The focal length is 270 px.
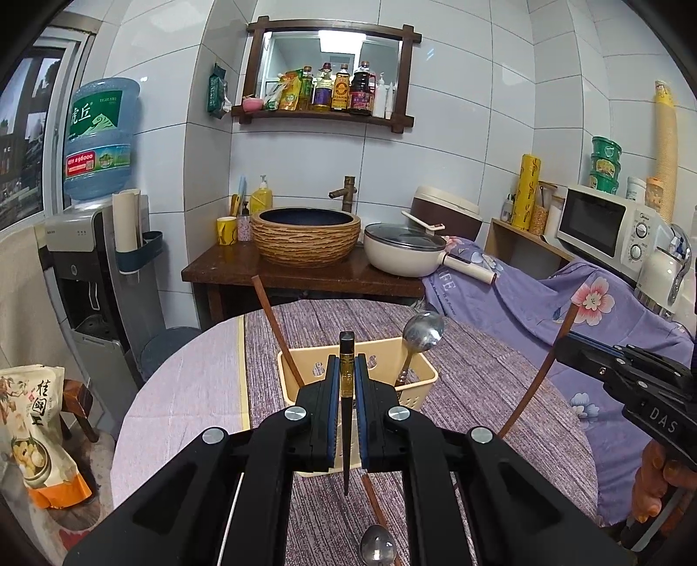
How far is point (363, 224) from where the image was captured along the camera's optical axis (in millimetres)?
1172

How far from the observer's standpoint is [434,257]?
2.594ft

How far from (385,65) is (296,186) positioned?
69.8 centimetres

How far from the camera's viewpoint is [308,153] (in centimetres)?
102.0

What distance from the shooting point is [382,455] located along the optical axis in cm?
6.4

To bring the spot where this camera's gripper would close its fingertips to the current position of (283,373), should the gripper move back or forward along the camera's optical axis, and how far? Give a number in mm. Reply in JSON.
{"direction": "forward", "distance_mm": 99}

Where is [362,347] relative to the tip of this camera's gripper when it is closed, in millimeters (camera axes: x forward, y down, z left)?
(145, 22, -15)

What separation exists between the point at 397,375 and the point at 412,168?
103.4cm

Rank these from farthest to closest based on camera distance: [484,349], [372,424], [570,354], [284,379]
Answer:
1. [484,349]
2. [284,379]
3. [570,354]
4. [372,424]

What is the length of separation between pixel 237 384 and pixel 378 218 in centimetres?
97.1

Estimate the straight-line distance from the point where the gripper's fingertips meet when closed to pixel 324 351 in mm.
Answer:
136

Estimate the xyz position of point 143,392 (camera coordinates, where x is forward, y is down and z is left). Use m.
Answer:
(0.316, 0.160, 0.330)

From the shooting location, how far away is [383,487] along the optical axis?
0.846ft

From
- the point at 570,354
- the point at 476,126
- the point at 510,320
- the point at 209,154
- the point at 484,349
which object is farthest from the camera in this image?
the point at 476,126

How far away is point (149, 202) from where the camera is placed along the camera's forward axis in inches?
27.01

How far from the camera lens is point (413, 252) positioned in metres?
0.77

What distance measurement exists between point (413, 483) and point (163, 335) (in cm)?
104.2

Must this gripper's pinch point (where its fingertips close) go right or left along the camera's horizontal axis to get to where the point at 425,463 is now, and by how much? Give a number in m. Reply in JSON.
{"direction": "right", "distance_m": 0.020}

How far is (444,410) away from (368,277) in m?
0.52

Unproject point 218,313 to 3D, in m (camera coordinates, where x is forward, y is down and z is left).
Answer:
(0.841, 0.070, 0.445)

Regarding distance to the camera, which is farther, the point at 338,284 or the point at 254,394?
the point at 338,284

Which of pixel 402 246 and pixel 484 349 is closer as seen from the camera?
pixel 484 349

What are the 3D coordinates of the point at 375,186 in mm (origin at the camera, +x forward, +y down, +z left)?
(1101, -467, -118)

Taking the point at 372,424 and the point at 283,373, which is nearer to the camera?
the point at 372,424

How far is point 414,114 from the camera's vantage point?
0.95m

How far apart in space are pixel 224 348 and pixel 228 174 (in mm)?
897

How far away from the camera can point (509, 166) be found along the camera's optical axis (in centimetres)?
105.3
